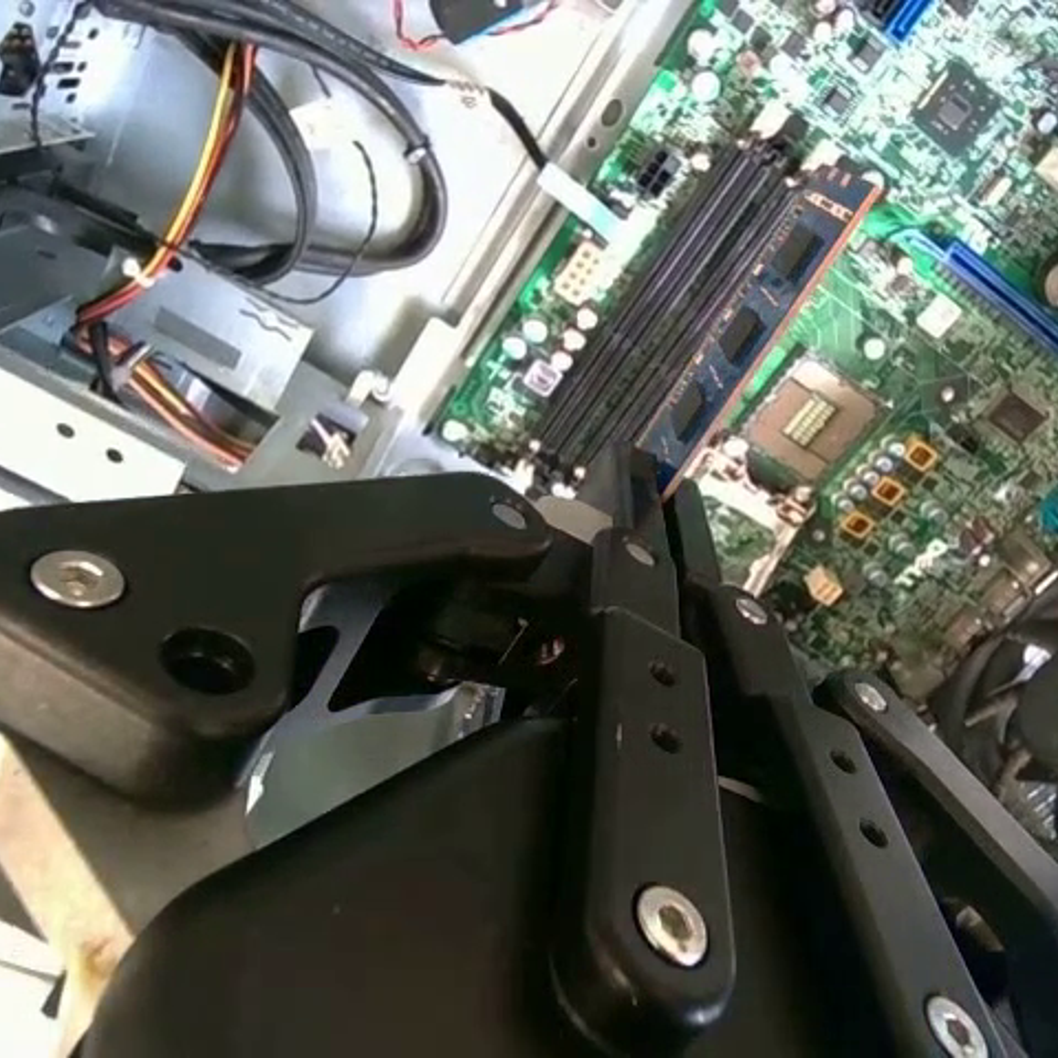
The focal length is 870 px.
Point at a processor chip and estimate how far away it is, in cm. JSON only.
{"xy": [816, 417], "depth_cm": 33.4}
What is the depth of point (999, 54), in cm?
27.5
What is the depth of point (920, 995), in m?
0.065
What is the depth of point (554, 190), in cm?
27.8
